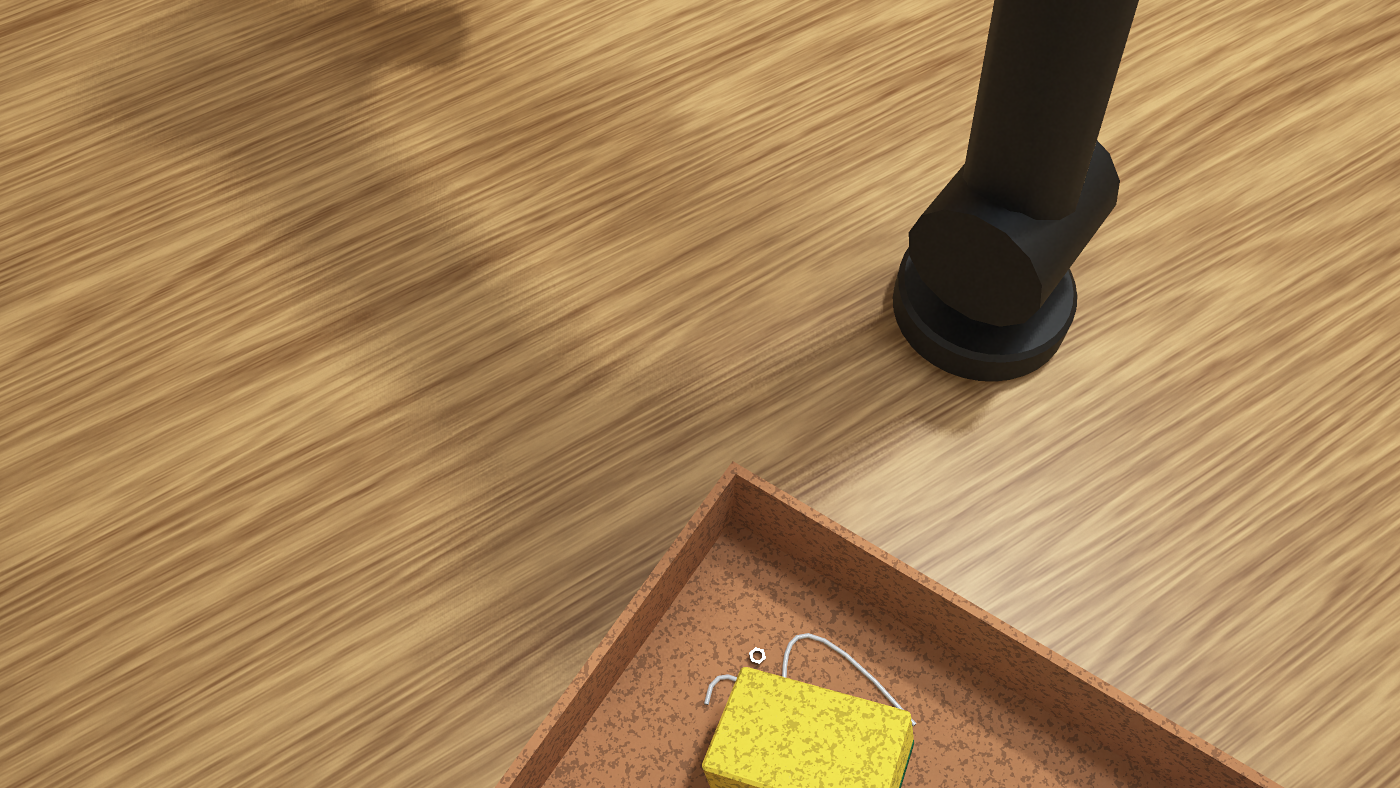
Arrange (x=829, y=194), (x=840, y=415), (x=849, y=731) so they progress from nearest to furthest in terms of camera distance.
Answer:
(x=849, y=731) → (x=840, y=415) → (x=829, y=194)

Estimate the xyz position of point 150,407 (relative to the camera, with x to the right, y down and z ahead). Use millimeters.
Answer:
(-399, 10, 896)

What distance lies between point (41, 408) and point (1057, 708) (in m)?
0.736

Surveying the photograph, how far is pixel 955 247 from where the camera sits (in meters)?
0.828

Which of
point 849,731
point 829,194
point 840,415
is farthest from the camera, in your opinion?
point 829,194

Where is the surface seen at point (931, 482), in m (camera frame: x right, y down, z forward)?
(0.165, 0.063, 0.878)

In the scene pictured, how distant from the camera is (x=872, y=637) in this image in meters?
0.816

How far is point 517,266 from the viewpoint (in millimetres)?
966

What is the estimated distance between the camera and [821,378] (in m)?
0.919

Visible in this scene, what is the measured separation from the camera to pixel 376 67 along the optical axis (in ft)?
3.507

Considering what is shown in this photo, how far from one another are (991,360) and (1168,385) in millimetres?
143

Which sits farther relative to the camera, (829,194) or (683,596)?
(829,194)

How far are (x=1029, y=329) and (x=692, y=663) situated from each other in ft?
1.135

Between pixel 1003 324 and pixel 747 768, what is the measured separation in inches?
13.91

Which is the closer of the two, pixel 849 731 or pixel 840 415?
pixel 849 731

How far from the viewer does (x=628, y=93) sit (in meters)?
1.059

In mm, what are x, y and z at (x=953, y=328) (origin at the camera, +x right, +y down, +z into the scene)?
(185, -48, 902)

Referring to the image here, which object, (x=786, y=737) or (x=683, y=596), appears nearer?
(x=786, y=737)

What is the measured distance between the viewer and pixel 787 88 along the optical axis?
1066 mm

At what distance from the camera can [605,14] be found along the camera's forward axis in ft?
3.631

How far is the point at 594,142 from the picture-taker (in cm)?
103.1

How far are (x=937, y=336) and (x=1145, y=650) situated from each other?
0.258 metres

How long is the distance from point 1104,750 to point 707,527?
0.288 meters
